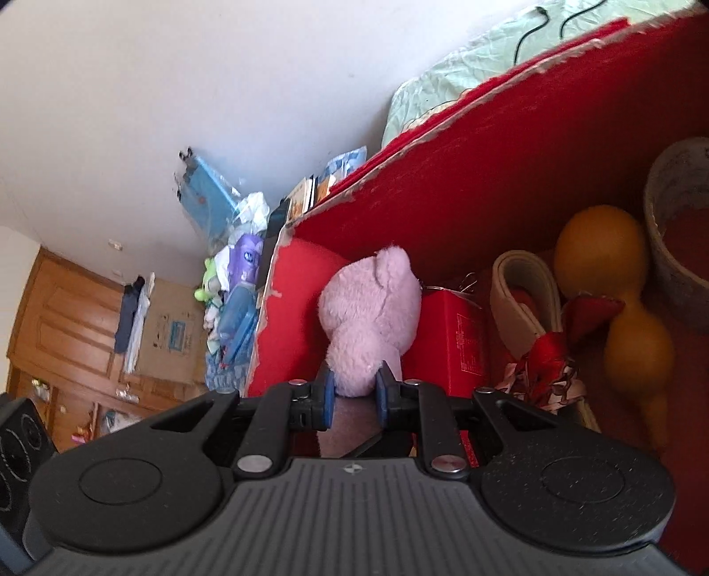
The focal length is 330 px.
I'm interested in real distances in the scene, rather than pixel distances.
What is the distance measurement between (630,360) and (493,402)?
95mm

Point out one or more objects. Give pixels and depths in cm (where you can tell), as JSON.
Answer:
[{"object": "bear", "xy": [372, 310], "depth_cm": 17.3}, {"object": "yellow gourd", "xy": [612, 283], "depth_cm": 12.6}, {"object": "small red carton", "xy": [457, 341]}, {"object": "white strap", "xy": [523, 301], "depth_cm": 17.6}, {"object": "grey tape roll", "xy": [683, 230]}]

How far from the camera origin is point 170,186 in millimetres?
850

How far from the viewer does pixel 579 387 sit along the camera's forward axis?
12.7 centimetres

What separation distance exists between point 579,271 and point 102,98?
931 millimetres

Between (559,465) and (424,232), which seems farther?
(424,232)

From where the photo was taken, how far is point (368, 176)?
174 millimetres

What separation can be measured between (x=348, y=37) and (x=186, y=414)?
0.556 metres

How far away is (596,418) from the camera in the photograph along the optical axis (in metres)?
0.130

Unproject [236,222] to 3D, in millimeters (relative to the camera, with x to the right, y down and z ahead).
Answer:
(-288, -157, 753)

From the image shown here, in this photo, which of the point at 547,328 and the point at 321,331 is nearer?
the point at 547,328

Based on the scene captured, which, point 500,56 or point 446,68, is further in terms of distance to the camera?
point 446,68

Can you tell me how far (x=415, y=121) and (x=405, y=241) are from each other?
0.283 meters

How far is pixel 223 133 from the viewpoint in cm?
64.4

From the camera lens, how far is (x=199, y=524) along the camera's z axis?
3.8 centimetres

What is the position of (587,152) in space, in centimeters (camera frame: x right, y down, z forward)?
(11.0, -6.4, 11.8)

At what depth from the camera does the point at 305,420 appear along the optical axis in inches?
3.69

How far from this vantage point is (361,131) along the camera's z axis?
0.607 metres
